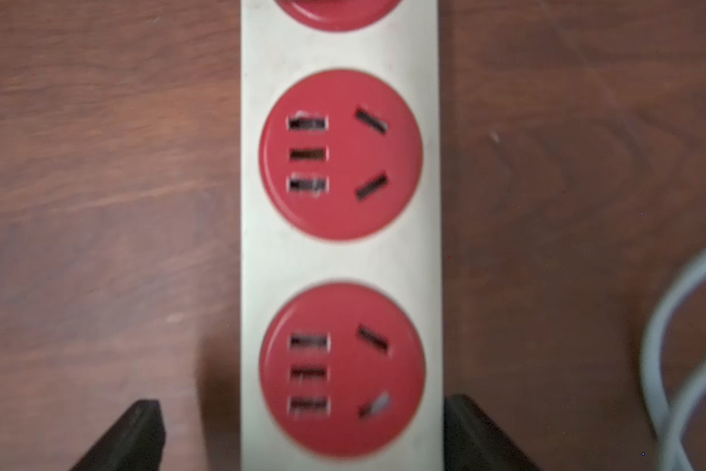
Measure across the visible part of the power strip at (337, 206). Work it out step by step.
Real size: about 4.5 cm
Edge pixels: (241, 207), (439, 206)
Size in the image = sqrt((439 - 241)^2 + (207 - 206)^2) = 198 px
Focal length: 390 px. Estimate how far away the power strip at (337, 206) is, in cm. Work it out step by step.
Depth = focal length * real size / size in the image = 390 * 4.5 / 198 = 8.9 cm
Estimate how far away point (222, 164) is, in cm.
11.3
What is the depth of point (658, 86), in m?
0.110
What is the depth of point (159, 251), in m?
0.114
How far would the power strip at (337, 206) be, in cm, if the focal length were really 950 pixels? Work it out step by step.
Depth = focal length * real size / size in the image = 950 * 4.5 / 198 = 21.6 cm
